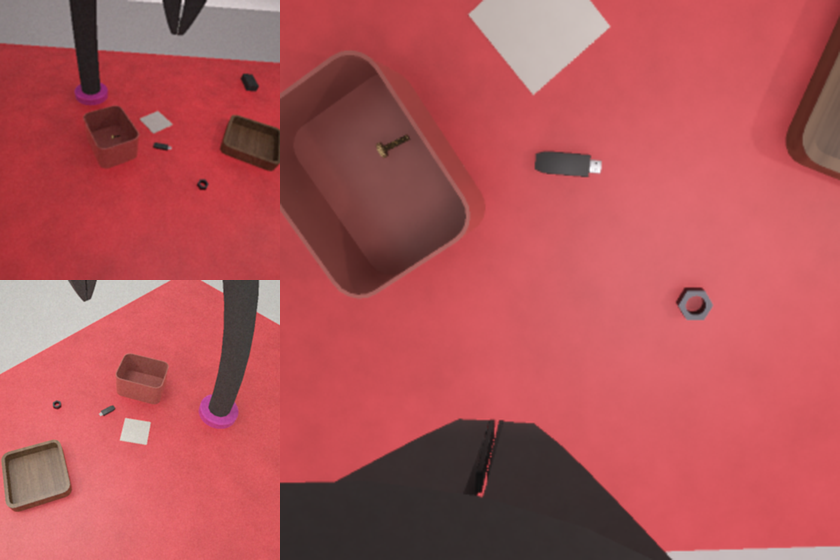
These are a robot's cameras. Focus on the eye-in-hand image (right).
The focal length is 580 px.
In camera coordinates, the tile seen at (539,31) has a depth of fourteen inches.
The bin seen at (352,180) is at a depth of fourteen inches.
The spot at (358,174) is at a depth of fourteen inches.
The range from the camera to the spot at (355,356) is fifteen inches.
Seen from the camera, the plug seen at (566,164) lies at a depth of fourteen inches.
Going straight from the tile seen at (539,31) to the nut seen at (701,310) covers eight inches.
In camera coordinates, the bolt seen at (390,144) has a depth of fourteen inches.
